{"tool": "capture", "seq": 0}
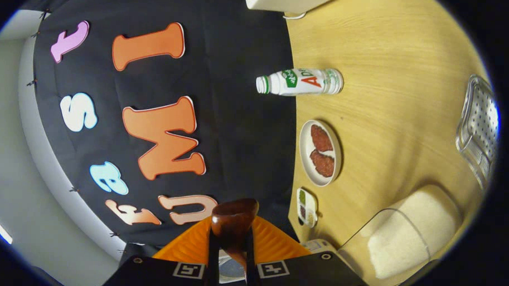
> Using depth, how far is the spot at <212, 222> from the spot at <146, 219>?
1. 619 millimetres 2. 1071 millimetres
2
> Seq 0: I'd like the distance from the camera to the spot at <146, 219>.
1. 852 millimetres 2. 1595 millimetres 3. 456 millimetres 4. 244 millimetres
1
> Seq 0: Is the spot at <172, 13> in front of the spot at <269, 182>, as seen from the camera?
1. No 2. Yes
2
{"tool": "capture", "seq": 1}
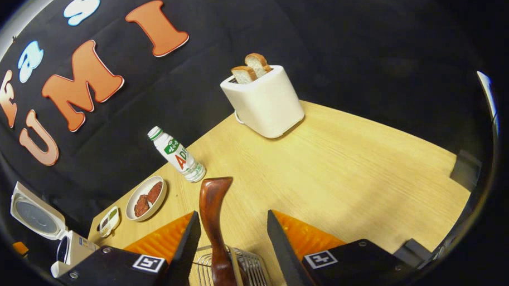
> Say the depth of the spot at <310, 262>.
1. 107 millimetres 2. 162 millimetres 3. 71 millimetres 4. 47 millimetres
3
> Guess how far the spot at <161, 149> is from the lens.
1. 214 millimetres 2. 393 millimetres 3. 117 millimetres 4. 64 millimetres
2
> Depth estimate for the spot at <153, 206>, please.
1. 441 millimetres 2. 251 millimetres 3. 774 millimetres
1
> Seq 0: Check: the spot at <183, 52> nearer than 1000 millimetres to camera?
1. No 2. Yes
2
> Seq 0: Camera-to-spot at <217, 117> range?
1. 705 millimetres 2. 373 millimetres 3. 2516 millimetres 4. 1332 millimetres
1
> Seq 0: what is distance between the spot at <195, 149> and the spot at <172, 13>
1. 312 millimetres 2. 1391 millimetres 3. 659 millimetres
3
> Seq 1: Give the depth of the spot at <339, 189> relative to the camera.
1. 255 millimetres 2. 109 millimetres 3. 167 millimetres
1
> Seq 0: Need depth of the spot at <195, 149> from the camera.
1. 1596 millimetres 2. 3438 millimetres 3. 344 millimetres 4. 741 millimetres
4
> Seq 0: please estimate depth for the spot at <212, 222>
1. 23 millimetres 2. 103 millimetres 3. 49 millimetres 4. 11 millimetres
2
